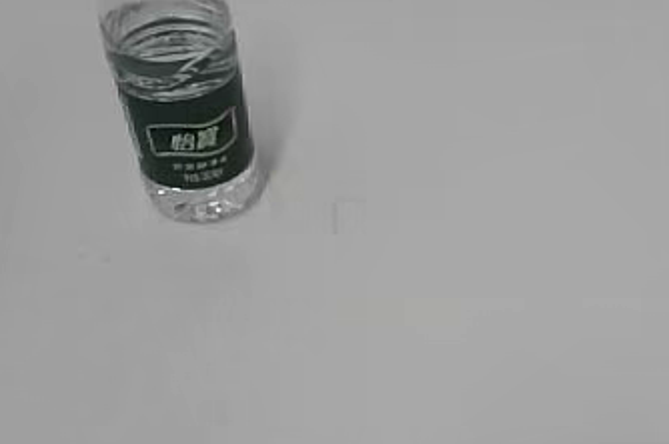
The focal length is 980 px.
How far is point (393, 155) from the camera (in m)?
0.542
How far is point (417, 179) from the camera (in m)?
0.530
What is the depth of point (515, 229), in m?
0.509
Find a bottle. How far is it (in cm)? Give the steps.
Pixel: (165, 13)
Opposite edges: (115, 76), (236, 52)
Span in the image = √((236 - 115)² + (76 - 52)²) = 123 px
Real span ≈ 5.4 cm
Distance from the camera = focal length × real span / span in the image = 980 × 5.4 / 123 = 43.0 cm
